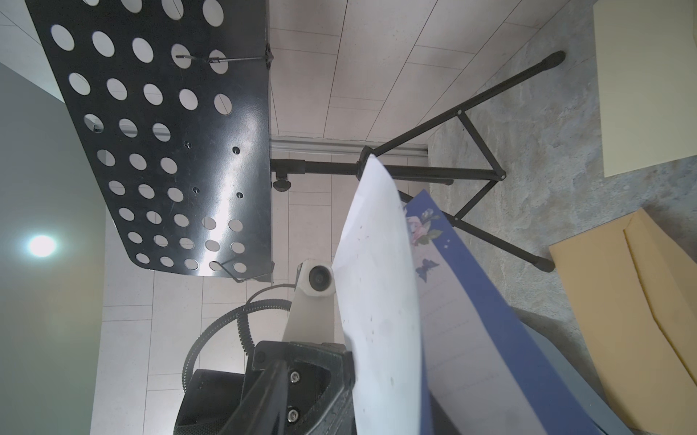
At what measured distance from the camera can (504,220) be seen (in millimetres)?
477

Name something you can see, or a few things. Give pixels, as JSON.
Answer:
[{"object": "letter paper", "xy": [452, 301]}, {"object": "envelope", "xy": [376, 282]}]

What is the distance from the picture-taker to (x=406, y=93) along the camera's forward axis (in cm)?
55.5

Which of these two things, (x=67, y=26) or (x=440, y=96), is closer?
(x=67, y=26)

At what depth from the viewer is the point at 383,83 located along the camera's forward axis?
0.525 metres

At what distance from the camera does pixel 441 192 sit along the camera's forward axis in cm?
68.7

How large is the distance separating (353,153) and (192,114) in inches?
20.43

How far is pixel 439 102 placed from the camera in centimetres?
58.5

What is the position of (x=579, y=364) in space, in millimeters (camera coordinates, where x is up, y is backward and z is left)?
(-177, -345, -344)

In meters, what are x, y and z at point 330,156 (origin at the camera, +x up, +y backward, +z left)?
(0.221, -0.776, 0.023)

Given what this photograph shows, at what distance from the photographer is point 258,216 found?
15.77 inches

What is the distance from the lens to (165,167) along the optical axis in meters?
0.362

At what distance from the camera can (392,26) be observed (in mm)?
400

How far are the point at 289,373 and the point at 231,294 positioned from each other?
1.929ft

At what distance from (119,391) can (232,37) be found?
2.786 feet

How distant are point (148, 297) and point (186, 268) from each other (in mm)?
349

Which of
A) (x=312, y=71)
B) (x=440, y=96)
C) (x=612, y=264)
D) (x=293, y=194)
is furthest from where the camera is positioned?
(x=293, y=194)

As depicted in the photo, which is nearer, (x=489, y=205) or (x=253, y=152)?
(x=253, y=152)
